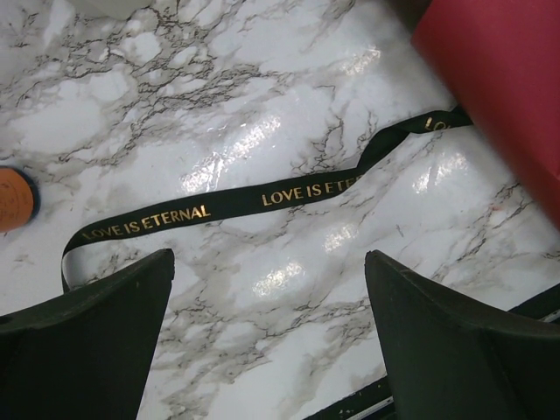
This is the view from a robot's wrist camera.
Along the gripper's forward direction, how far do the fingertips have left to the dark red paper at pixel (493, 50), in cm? 12.9 centimetres
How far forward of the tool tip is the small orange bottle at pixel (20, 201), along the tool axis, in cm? 10.3 centimetres
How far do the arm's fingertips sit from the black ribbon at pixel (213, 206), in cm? 15.6 centimetres
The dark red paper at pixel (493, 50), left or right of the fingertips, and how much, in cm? Right: 13.6 centimetres
